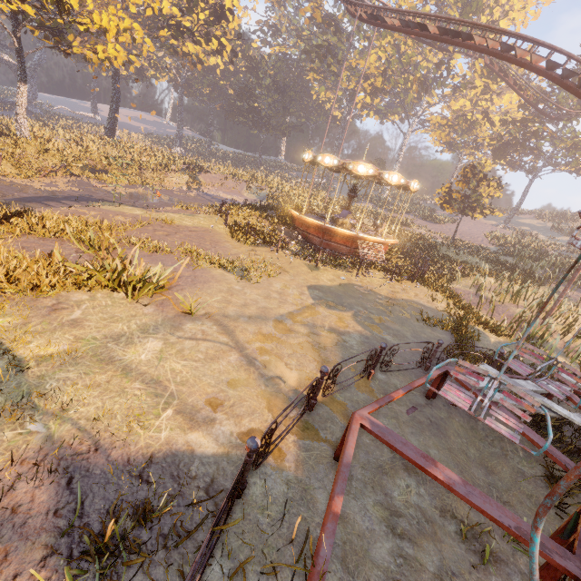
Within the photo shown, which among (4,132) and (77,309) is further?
(4,132)

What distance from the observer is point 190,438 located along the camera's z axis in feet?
13.7

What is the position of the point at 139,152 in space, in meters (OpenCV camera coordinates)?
(-16.27, -14.80, 31.27)

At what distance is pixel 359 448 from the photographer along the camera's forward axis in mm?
4836

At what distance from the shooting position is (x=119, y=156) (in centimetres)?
2708

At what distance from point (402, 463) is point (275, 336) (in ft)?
12.5

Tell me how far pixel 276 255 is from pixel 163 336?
8.31 meters

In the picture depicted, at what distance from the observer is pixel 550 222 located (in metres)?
44.2

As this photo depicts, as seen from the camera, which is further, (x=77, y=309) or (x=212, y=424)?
(x=77, y=309)

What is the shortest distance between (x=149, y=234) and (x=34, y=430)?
9.34 meters

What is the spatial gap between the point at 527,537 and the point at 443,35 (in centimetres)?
2527

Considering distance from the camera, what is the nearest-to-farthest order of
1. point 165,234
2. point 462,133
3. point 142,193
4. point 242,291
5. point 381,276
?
point 242,291 → point 165,234 → point 381,276 → point 142,193 → point 462,133

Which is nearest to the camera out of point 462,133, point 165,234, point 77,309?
point 77,309

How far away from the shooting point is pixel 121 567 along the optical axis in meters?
2.66

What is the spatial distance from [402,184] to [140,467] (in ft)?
58.8

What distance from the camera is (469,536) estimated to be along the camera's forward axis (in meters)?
4.09

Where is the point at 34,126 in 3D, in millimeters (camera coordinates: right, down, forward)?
(-31944, -20483, 36312)

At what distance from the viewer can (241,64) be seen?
192 feet

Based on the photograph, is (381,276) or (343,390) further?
(381,276)

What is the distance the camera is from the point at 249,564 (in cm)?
307

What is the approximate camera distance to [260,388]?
553 cm

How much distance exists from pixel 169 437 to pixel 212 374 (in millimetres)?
1472

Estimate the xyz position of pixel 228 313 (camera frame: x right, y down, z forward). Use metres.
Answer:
(-1.63, 0.61, 7.64)
